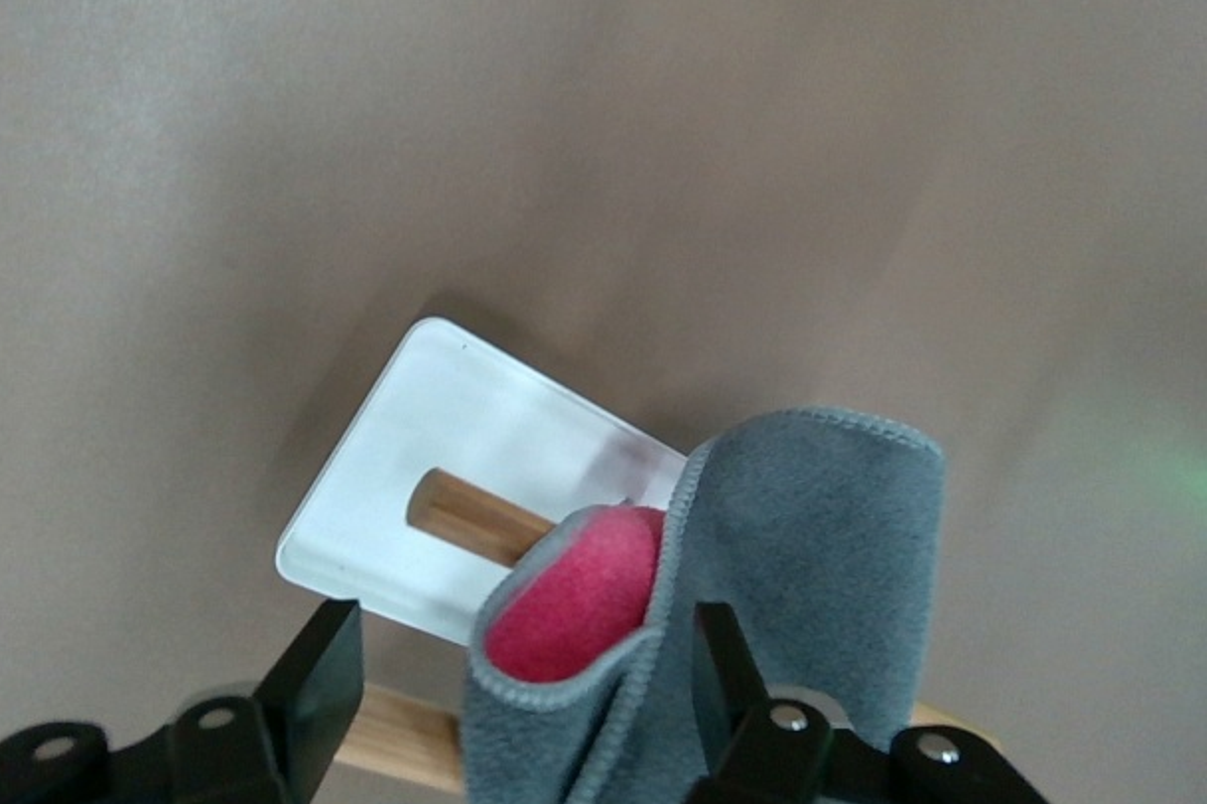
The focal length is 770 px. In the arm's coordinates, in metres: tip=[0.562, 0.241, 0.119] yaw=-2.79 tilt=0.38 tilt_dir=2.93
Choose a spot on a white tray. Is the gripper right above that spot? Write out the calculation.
White tray: at (455, 403)
Going straight down, the gripper lands at: (529, 632)
Offset right in the image: about 0.006 m, after correcting for the viewing angle (in raw pixels, the point is left of the landing spot)
Offset up in the image: about 0.008 m
Image right, in the arm's axes = (cos(yaw), sin(yaw)) = (cos(-2.79), sin(-2.79)) = (-0.939, -0.344)
Image up, in the arm's axes = (-sin(yaw), cos(yaw)) = (0.344, -0.939)
Move = offset right * image right + offset up * image up = 0.006 * (-0.939, -0.344) + 0.008 * (0.344, -0.939) = (-0.003, -0.010) m
Target = tip + move = (0.562, 0.241) + (-0.003, -0.010) = (0.559, 0.231) m
Length of the move = sqrt((-0.003)^2 + (-0.010)^2) = 0.010 m
Lined up (within 0.02 m)? 0.010 < 0.02, so yes
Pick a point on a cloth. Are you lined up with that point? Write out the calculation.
Cloth: at (803, 513)
Going straight down, the gripper lands at: (529, 632)
Offset right in the image: about 0.069 m
Offset up in the image: about 0.013 m
Image right, in the arm's axes = (cos(yaw), sin(yaw)) = (cos(-2.79), sin(-2.79)) = (-0.939, -0.344)
Image up, in the arm's axes = (-sin(yaw), cos(yaw)) = (0.344, -0.939)
Move = offset right * image right + offset up * image up = 0.069 * (-0.939, -0.344) + 0.013 * (0.344, -0.939) = (-0.060, -0.036) m
Target = tip + move = (0.562, 0.241) + (-0.060, -0.036) = (0.502, 0.205) m
Length of the move = sqrt((-0.060)^2 + (-0.036)^2) = 0.070 m
Lined up (within 0.02 m)? 0.070 >= 0.02, so no
